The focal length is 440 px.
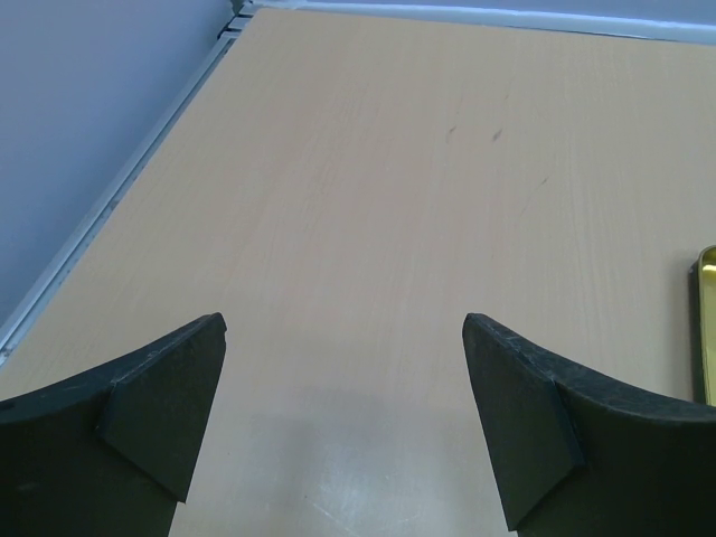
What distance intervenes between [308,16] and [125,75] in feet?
0.620

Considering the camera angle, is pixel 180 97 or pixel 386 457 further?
pixel 180 97

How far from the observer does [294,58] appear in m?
0.399

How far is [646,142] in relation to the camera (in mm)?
314

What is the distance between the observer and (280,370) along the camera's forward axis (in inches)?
9.15

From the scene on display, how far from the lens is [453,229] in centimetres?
27.8

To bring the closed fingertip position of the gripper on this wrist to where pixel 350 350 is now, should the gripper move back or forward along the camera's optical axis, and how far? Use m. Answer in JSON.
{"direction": "forward", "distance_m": 0.087}

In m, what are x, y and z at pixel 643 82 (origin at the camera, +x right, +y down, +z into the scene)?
(0.231, -0.157, 0.354)

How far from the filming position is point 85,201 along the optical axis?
33.3 centimetres

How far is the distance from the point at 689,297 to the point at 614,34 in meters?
0.305

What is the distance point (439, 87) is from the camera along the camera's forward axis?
36.3cm

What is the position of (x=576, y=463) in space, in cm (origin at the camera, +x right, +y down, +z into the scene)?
(3.6, 3.2, 7.3)

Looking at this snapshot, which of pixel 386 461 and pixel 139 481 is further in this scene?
pixel 386 461

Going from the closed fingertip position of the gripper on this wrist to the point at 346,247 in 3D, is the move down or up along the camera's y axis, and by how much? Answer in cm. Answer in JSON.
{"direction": "up", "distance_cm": 3.3}

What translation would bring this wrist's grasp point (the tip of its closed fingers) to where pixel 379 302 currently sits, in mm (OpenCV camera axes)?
(16, 0, 102)

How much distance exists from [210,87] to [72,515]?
0.378 meters

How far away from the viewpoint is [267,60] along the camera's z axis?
0.399 metres

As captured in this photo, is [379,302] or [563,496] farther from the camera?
[379,302]

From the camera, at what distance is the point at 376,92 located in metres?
0.363

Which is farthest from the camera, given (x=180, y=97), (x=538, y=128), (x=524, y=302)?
(x=180, y=97)

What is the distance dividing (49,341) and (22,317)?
0.143 feet

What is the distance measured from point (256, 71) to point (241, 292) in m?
0.234

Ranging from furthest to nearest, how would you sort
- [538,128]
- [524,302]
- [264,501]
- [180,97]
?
[180,97]
[538,128]
[524,302]
[264,501]

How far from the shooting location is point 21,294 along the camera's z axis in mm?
290

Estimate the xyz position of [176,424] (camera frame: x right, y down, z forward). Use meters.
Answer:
(-0.047, 0.038, 0.110)

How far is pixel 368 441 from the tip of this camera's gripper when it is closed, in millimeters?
89

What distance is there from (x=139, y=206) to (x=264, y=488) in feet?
0.692
